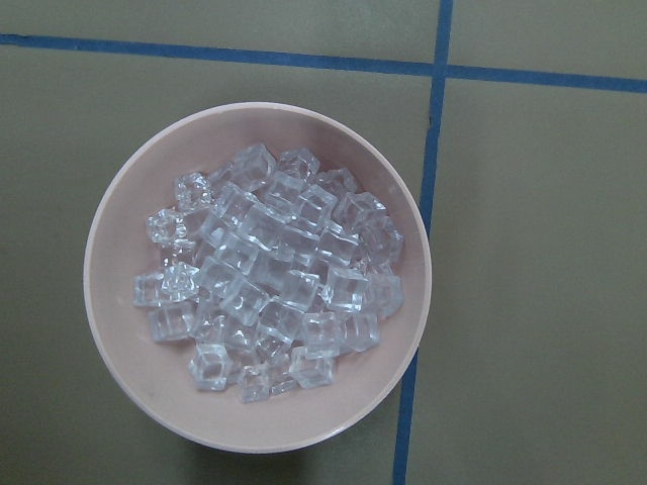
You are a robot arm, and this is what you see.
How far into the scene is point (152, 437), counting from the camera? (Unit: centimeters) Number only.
36.6
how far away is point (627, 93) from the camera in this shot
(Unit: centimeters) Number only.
35.2
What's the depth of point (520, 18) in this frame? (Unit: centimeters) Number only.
35.7
